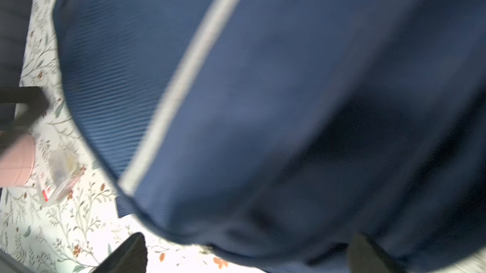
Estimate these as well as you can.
<question>how should u move the fingers to reach the bag located at 263,48 (side, height, depth)
[1] right: 0.6cm, down: 6.6cm, forward: 2.7cm
[2] right: 0.6cm, up: 6.6cm, forward: 2.7cm</question>
<answer>[2]</answer>
